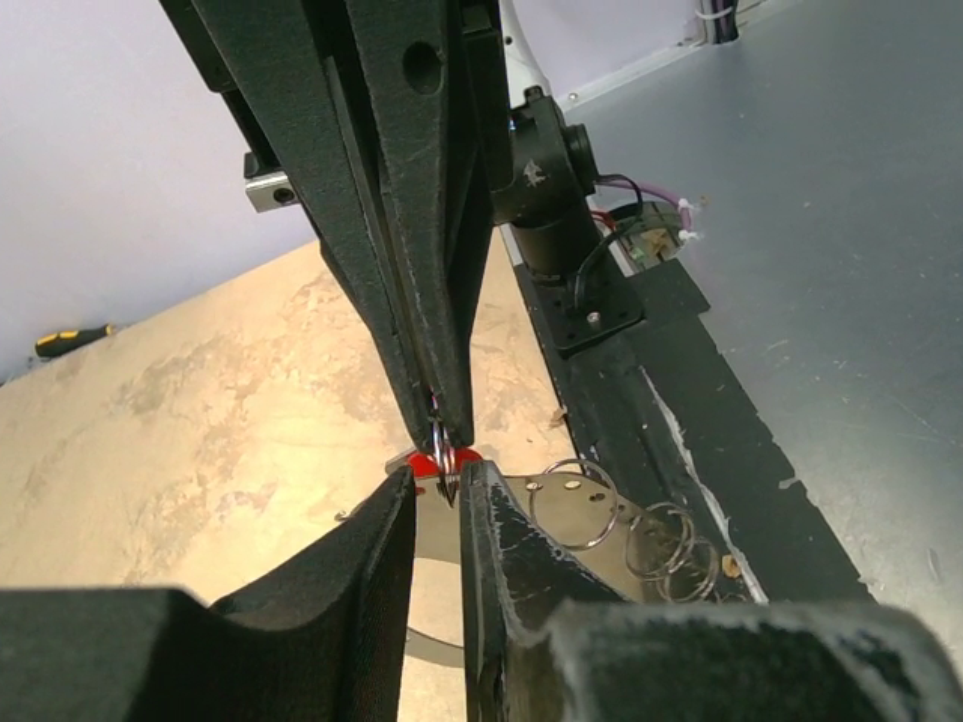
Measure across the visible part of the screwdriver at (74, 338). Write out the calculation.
True size ≈ 10.7 cm
Edge pixels: (37, 351), (114, 325)
Size in pixels = √((114 - 37)² + (351 - 325)²) = 81 px
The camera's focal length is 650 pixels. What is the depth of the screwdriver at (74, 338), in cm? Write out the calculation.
Distance from the camera = focal length · true size / size in pixels = 650 · 10.7 / 81 = 85.9 cm
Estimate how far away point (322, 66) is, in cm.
12.4
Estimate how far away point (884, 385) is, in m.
0.371
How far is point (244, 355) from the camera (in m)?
0.659
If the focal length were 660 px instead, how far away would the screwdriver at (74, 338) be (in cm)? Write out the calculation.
Distance from the camera = focal length · true size / size in pixels = 660 · 10.7 / 81 = 87.2 cm
